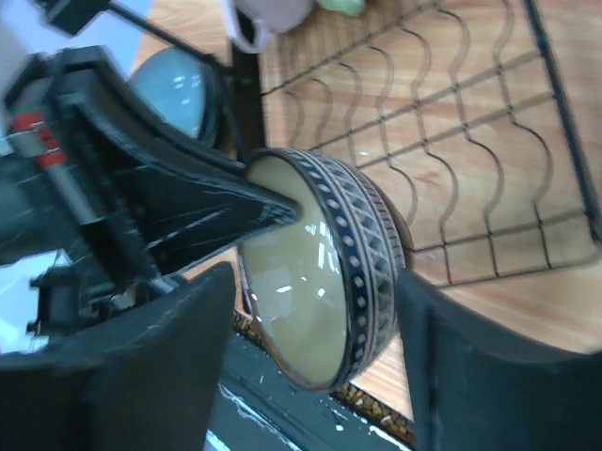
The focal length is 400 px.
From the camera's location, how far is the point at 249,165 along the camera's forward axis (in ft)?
0.663

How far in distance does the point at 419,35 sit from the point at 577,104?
0.159 metres

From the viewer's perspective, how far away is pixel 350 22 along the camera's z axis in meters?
0.426

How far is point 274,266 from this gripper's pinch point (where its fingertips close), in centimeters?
7.4

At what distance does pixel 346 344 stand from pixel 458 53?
30.7 cm

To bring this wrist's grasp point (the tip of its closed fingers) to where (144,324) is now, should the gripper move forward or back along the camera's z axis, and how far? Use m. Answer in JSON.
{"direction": "back", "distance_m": 0.059}

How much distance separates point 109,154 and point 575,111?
1.033 feet

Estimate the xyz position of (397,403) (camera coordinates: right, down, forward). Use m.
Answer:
(0.084, 0.155, 0.345)

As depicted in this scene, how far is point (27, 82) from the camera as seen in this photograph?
158 mm

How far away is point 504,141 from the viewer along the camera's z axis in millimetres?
307

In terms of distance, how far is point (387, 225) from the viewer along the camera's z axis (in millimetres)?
165

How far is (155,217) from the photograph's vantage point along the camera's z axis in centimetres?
19.5

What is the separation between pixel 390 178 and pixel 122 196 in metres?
0.259

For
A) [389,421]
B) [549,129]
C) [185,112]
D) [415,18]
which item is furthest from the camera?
[185,112]

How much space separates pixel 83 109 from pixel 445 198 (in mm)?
272

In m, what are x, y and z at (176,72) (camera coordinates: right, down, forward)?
(-0.165, -0.204, 0.547)

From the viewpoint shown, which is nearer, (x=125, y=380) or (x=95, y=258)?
(x=125, y=380)

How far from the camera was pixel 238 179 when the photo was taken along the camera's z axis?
203mm

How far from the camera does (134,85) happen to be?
596 mm

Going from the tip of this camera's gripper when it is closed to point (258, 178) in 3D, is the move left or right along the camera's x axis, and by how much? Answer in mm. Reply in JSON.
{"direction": "left", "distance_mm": 26}

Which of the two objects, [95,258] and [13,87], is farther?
[95,258]

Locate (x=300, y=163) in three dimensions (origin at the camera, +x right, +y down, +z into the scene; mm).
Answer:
(0, -25, 167)

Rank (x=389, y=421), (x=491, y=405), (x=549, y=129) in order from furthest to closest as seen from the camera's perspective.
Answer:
(x=389, y=421)
(x=549, y=129)
(x=491, y=405)

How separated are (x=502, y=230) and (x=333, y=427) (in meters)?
0.239

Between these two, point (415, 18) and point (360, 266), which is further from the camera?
point (415, 18)

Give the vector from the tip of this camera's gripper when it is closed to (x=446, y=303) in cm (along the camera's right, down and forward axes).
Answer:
(3.2, 0.3, -4.9)

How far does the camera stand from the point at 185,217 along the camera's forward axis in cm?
20.0
